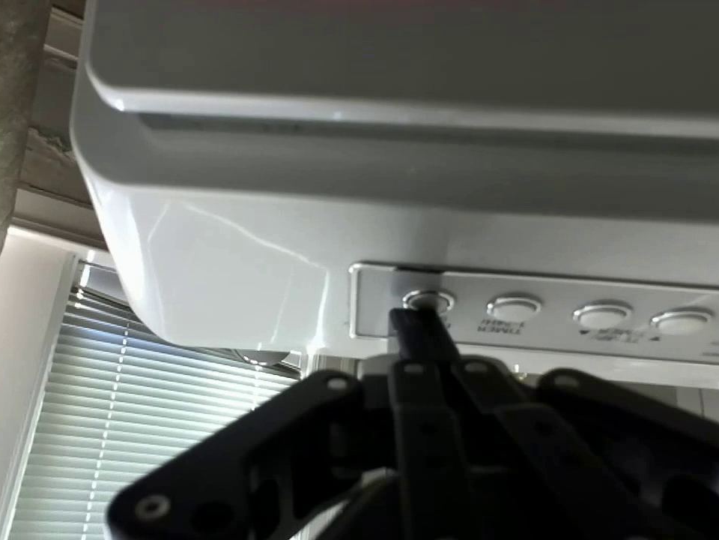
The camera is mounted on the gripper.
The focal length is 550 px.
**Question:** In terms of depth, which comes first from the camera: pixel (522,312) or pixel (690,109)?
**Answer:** pixel (690,109)

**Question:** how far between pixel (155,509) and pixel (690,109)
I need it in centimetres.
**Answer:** 12.8

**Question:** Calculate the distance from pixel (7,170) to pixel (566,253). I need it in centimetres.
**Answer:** 54.1

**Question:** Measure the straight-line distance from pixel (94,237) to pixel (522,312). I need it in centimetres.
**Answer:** 107.7

